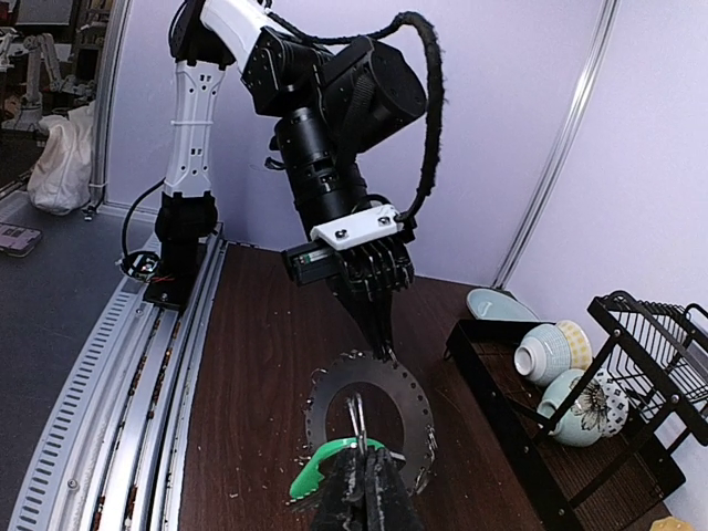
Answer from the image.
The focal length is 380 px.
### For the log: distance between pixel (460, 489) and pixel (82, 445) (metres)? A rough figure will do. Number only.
0.42

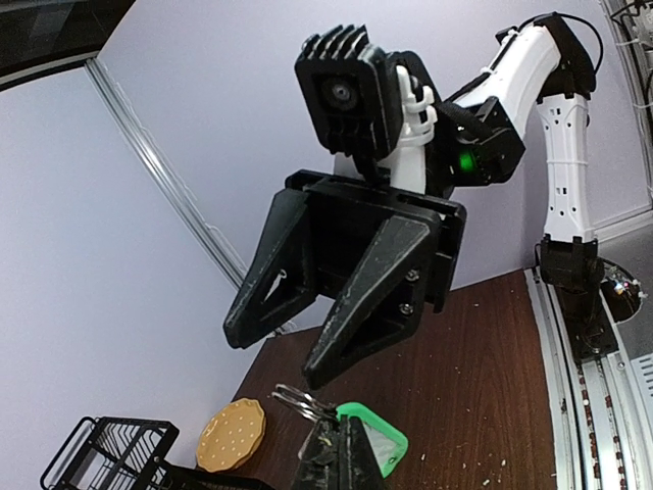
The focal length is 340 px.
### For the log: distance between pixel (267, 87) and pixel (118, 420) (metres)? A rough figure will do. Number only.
0.67

